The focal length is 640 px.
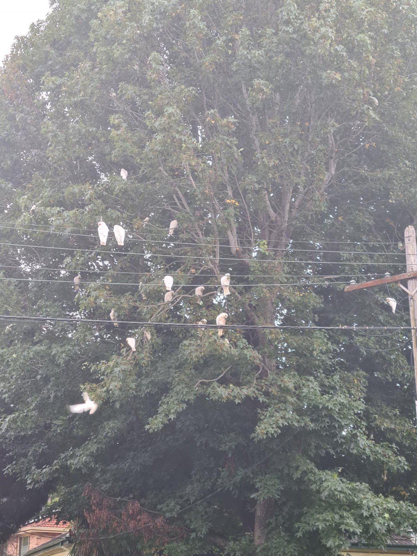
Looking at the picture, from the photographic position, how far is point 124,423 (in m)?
12.9

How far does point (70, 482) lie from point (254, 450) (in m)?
4.98

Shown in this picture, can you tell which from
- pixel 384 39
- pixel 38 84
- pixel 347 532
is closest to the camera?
pixel 347 532

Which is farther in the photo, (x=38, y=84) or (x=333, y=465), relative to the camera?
(x=38, y=84)

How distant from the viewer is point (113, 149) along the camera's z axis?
13.7 meters

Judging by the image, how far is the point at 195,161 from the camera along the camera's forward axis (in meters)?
12.0

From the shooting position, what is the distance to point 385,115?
45.0 ft

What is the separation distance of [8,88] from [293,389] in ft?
33.2

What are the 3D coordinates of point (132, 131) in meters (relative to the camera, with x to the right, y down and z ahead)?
(-1.61, -3.12, 13.61)

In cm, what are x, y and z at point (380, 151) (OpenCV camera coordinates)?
(383, -283, 1426)

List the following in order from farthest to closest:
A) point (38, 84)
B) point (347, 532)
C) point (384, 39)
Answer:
point (38, 84), point (384, 39), point (347, 532)

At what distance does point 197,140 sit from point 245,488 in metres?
7.36

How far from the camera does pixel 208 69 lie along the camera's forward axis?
42.1 feet

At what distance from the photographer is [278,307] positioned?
524 inches

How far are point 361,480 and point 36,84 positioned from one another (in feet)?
39.5

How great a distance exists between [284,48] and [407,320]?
248 inches

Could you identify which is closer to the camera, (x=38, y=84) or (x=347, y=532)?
(x=347, y=532)

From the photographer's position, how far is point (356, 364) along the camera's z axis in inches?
542

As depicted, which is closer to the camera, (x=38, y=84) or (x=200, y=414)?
(x=200, y=414)

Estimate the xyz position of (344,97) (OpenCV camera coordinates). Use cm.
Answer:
(272, -361, 1277)

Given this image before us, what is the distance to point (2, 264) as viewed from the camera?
14.2 metres

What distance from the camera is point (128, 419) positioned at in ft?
43.2

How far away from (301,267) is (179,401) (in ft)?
14.7
